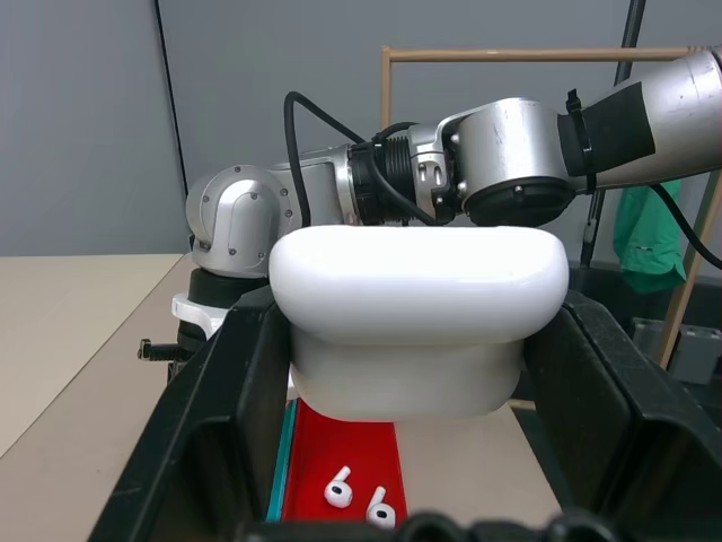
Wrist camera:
Q1. From the camera's point of view, which is nearer: the point at (52,445) or the white case near (419,317)?
A1. Out of the point at (52,445) and the white case near (419,317), closest to the camera is the white case near (419,317).

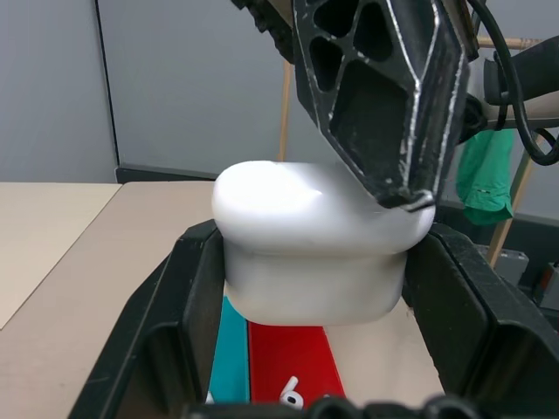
Q2. From the camera's point of view, which is nearer: the point at (340,362) or the point at (431,285)?
A2. Out of the point at (340,362) and the point at (431,285), closest to the camera is the point at (431,285).

